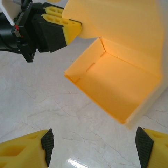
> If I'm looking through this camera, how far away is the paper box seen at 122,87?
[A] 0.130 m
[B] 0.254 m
B
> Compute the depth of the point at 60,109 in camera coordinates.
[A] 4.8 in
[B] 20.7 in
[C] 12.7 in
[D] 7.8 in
C
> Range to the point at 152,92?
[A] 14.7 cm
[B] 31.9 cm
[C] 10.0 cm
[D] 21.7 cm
D
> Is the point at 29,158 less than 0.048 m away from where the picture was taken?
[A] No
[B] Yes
A
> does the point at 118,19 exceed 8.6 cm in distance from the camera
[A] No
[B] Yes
B
